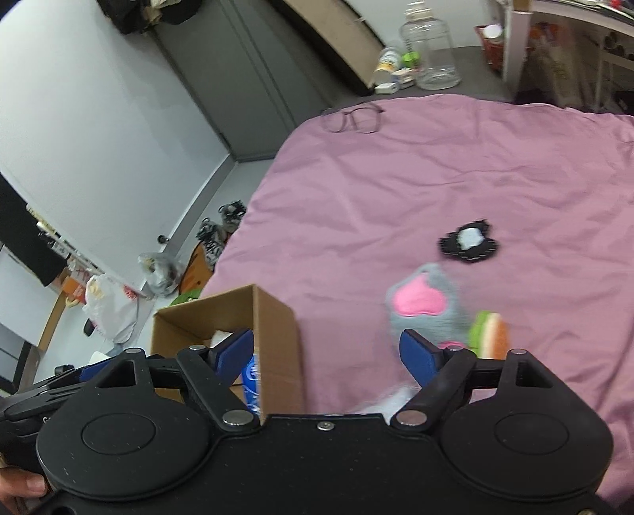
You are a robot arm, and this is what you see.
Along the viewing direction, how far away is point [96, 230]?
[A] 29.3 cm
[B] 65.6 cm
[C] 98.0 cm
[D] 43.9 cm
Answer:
[C] 98.0 cm
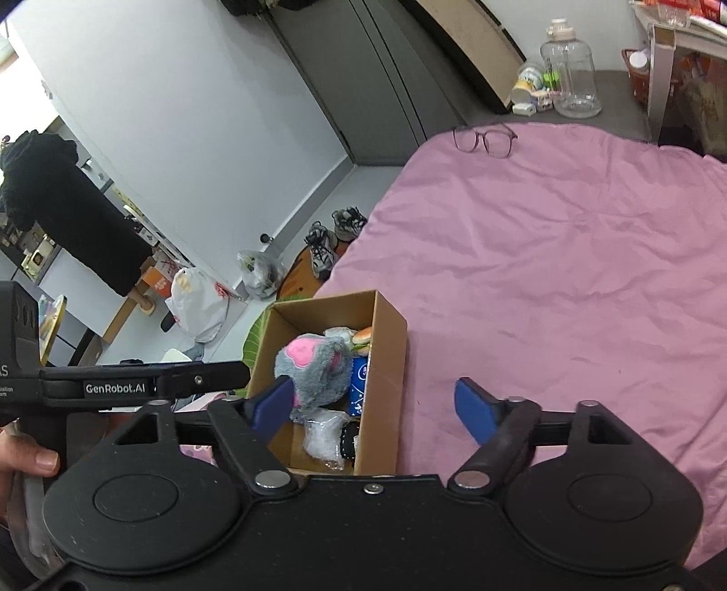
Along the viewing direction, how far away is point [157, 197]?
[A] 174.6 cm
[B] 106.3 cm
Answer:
[B] 106.3 cm
